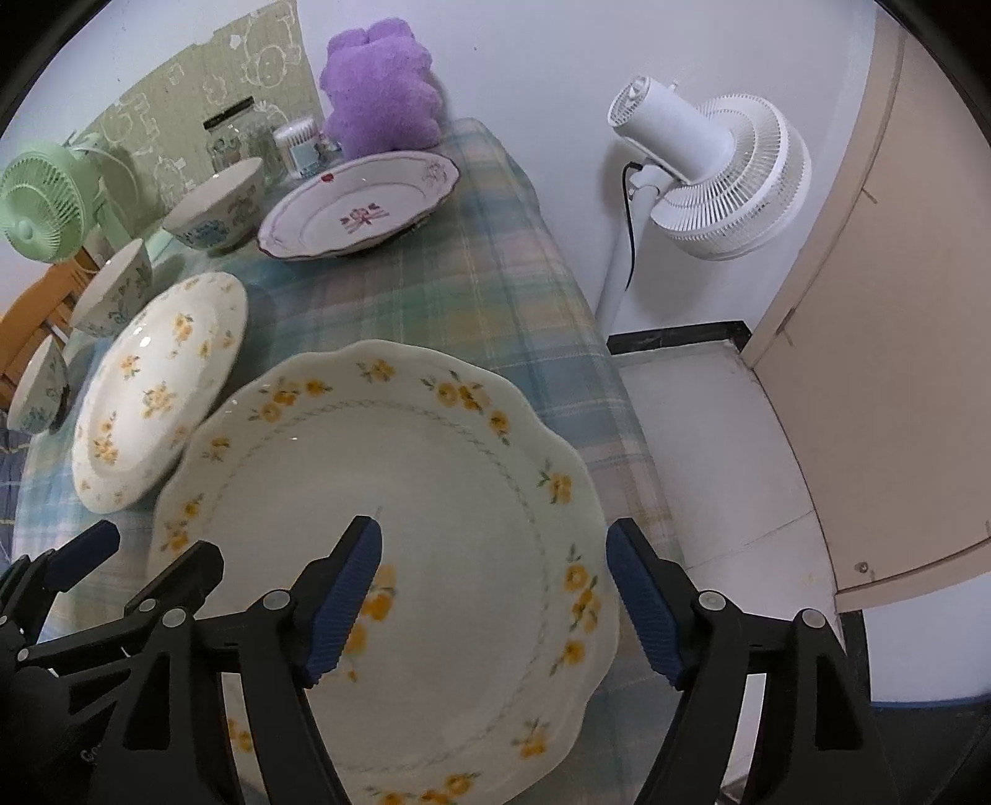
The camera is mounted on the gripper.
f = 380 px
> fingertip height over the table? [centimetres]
Roughly 3.6 cm
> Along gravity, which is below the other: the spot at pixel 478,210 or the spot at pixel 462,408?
The spot at pixel 478,210
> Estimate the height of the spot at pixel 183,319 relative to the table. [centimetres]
Roughly 1.8 cm
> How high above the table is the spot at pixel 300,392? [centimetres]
Roughly 2.7 cm
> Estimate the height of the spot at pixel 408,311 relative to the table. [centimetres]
Roughly 0.0 cm
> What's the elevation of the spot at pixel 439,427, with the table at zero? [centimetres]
Roughly 1.7 cm
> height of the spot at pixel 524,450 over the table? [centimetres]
Roughly 2.8 cm
